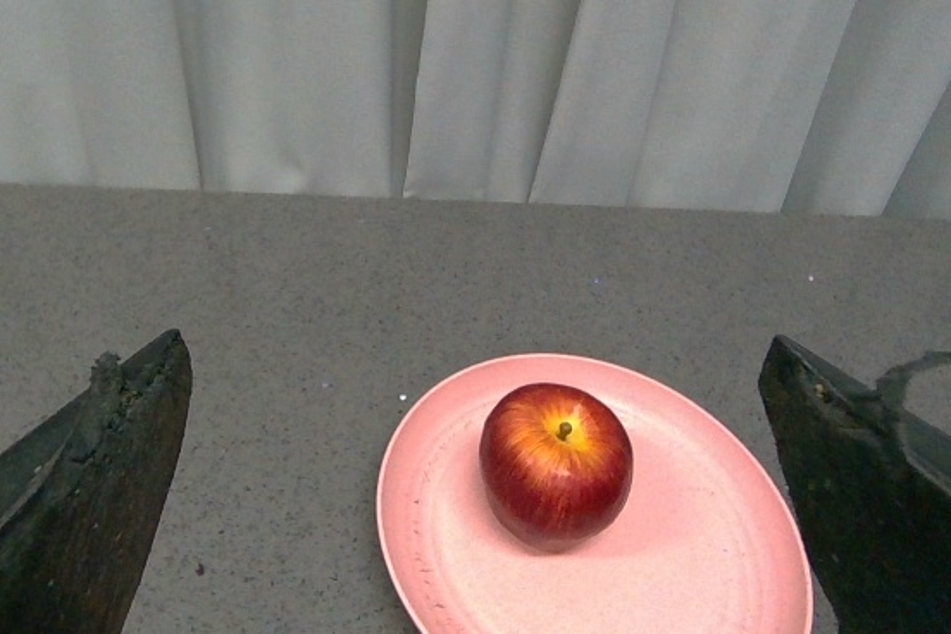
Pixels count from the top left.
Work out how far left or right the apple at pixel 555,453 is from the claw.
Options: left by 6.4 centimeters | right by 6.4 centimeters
right by 6.4 centimeters
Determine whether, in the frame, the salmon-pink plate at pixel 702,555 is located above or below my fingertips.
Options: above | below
below
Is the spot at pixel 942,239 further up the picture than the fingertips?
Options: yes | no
yes
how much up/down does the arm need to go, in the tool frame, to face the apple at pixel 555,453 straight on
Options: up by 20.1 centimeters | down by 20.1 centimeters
down by 20.1 centimeters
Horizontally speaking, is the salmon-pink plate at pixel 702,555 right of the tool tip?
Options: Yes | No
Yes
